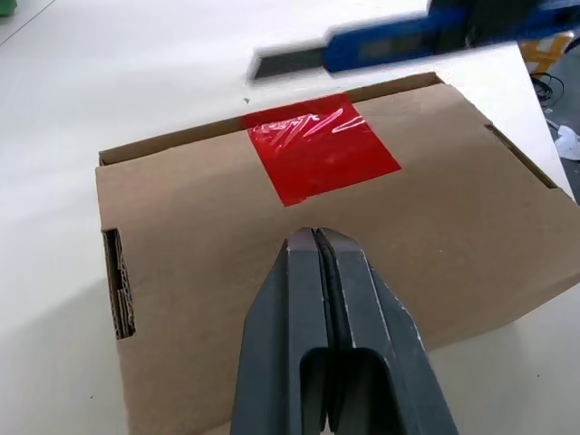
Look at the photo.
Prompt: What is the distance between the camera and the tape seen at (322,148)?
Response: Estimated at 0.138m.

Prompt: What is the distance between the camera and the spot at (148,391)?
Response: Estimated at 0.087m.

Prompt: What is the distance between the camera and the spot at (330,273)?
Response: Estimated at 0.071m.

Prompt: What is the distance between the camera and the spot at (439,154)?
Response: Estimated at 0.135m.

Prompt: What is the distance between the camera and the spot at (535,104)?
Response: Estimated at 0.233m.

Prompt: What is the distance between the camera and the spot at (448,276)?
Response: Estimated at 0.105m.

